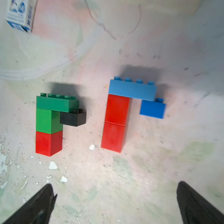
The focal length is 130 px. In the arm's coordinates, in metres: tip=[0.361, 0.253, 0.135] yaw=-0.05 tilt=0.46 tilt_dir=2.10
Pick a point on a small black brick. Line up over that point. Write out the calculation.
Small black brick: at (71, 119)
Spot straight below the gripper: (132, 141)
Offset right in the picture ≈ -0.096 m
Offset up in the picture ≈ 0.035 m
Picture right, in the arm's axes = (cos(yaw), sin(yaw)) = (cos(-0.05), sin(-0.05)) = (0.999, -0.050)
Picture up, in the arm's axes = (-sin(yaw), cos(yaw)) = (0.050, 0.999)
Move = offset right * picture right + offset up * picture up = -0.096 * (0.999, -0.050) + 0.035 * (0.050, 0.999) = (-0.094, 0.040) m
New position = tip + move = (0.361, 0.253) + (-0.094, 0.040) = (0.267, 0.293) m
Length of the move = sqrt((-0.094)^2 + 0.040^2) = 0.102 m
Lined up to begin with (within 0.02 m)? 0.102 >= 0.02, so no
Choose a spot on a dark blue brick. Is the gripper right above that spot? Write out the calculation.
Dark blue brick: at (152, 109)
Spot straight below the gripper: (132, 141)
Offset right in the picture ≈ 0.030 m
Offset up in the picture ≈ 0.053 m
Picture right, in the arm's axes = (cos(yaw), sin(yaw)) = (cos(-0.05), sin(-0.05)) = (0.999, -0.050)
Picture up, in the arm's axes = (-sin(yaw), cos(yaw)) = (0.050, 0.999)
Move = offset right * picture right + offset up * picture up = 0.030 * (0.999, -0.050) + 0.053 * (0.050, 0.999) = (0.033, 0.051) m
New position = tip + move = (0.361, 0.253) + (0.033, 0.051) = (0.394, 0.304) m
Length of the move = sqrt(0.033^2 + 0.051^2) = 0.061 m
Lined up (within 0.02 m)? 0.061 >= 0.02, so no
